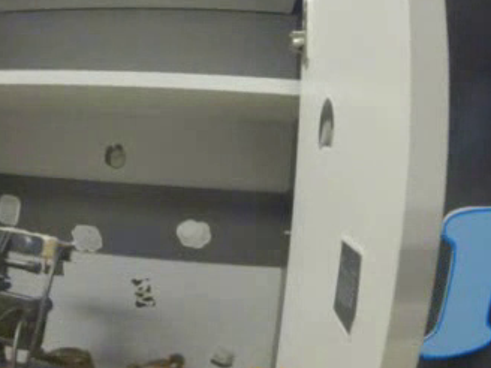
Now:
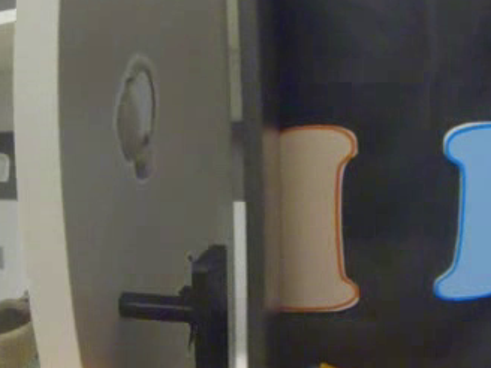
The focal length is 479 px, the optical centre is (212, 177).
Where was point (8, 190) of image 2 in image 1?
[15, 232]
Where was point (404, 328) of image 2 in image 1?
out of view
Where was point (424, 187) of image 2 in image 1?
hidden
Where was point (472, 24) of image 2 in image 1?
[480, 116]
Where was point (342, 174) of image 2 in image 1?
hidden
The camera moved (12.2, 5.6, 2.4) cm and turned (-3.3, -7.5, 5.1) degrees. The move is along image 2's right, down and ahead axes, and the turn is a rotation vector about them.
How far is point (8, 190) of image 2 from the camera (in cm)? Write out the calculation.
In image 1: (15, 232)
Lens distortion: too large to triangulate
Estimated depth ≈ 73.2 cm
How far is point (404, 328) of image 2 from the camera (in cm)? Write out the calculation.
In image 1: out of view, so can't triangulate
Estimated depth ≈ 63.1 cm
